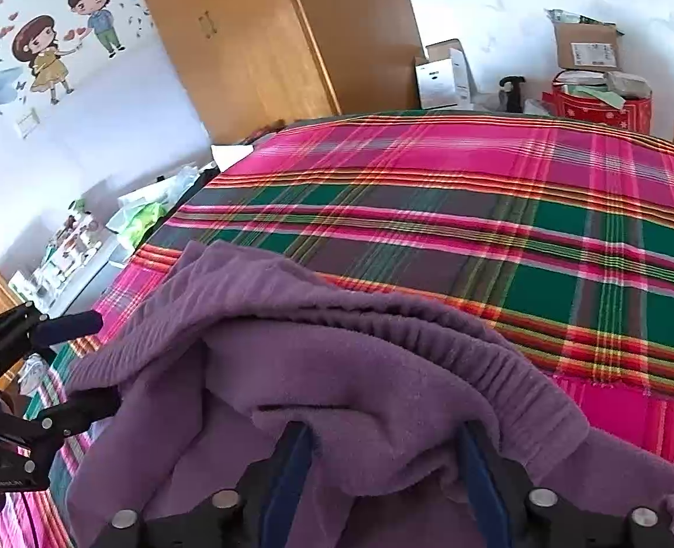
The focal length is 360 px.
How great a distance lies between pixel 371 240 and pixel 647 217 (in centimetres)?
20.9

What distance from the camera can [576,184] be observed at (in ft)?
0.763

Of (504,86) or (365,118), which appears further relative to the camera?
(504,86)

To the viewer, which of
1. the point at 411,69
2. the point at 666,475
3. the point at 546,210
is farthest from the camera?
the point at 411,69

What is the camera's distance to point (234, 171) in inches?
19.21

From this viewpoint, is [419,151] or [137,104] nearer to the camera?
[419,151]

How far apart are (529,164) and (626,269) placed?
0.466 feet

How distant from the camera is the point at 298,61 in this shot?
0.931 metres

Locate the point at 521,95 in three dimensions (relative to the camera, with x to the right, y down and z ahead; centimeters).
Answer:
(62.7, -68.3, 106.2)

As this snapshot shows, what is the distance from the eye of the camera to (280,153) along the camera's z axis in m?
0.470

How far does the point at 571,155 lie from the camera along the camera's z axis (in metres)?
0.265

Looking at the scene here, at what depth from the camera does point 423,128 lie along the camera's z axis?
38.4 cm

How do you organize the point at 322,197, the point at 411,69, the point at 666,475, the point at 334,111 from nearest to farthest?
the point at 666,475
the point at 322,197
the point at 334,111
the point at 411,69

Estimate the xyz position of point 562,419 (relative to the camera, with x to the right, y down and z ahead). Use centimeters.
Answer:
(7.5, 4.6, 9.4)

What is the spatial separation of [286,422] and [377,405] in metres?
0.032

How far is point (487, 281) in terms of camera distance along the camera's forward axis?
193 millimetres

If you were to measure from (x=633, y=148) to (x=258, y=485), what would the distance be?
401 millimetres

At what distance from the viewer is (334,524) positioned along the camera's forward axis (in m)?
0.108

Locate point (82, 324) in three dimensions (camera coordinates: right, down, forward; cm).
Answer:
(-18.2, 2.6, 20.6)

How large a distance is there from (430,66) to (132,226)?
3.598 ft

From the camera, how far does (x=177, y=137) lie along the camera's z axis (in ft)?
4.749

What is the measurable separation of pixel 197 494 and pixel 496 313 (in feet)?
0.584

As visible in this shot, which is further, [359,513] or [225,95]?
[225,95]
